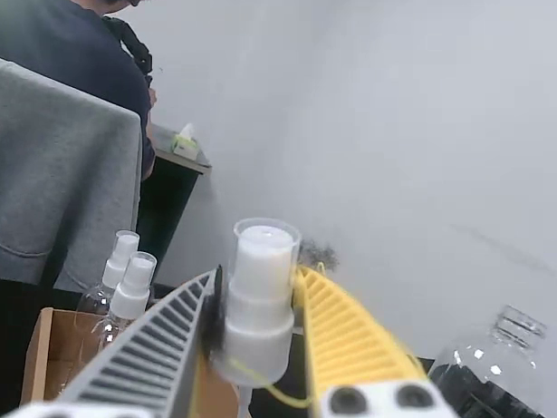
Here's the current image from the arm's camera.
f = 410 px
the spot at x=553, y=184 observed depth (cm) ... 80.8
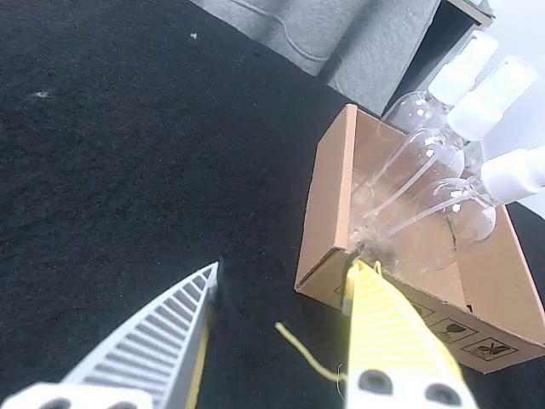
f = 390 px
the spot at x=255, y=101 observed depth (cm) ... 32.5
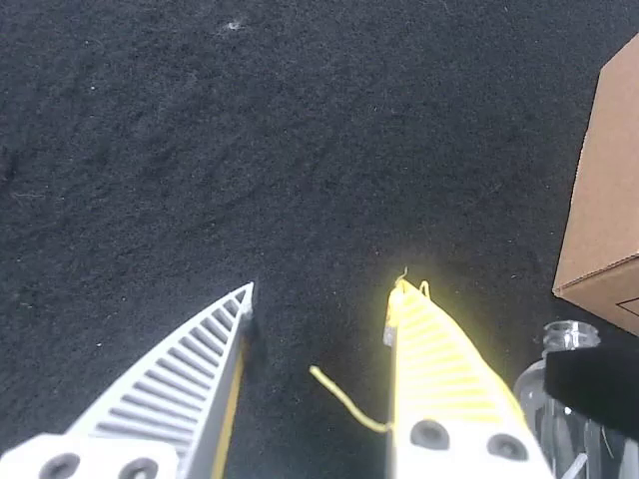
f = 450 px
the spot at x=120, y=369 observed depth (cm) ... 16.6
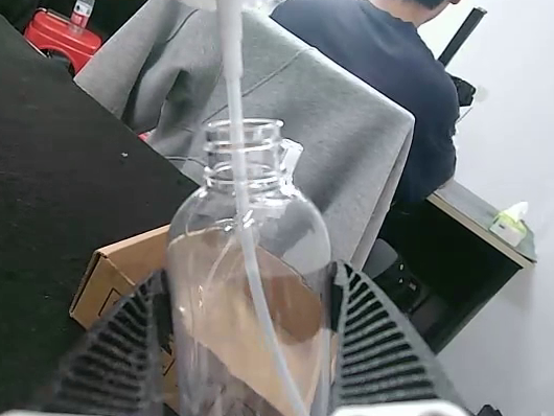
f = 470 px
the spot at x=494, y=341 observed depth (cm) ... 132.2
